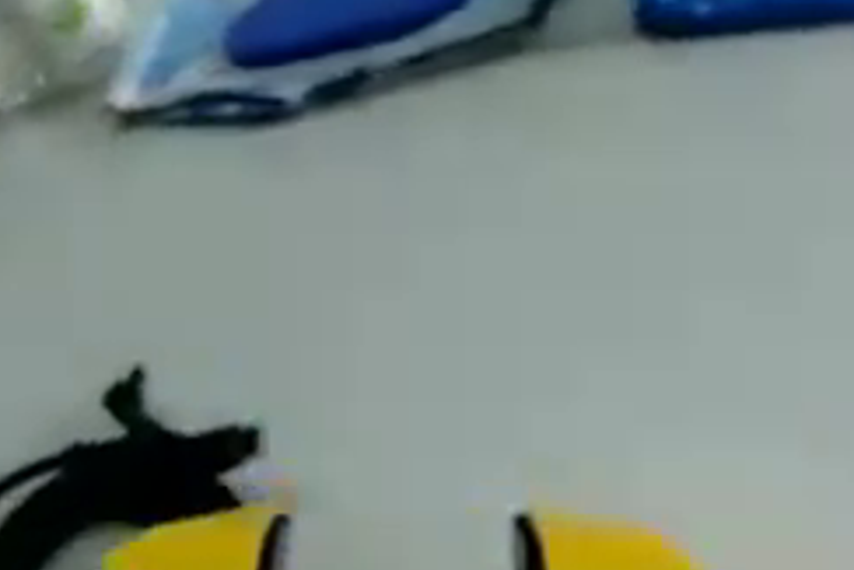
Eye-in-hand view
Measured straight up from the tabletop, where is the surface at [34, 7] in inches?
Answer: 2.3 in
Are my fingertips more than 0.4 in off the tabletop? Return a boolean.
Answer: true
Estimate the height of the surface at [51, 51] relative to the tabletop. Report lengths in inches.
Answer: 1.3 in
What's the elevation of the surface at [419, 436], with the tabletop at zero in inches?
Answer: 0.0 in
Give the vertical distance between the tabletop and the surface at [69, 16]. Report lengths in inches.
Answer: 1.7 in
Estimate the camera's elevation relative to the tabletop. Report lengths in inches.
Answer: 5.7 in
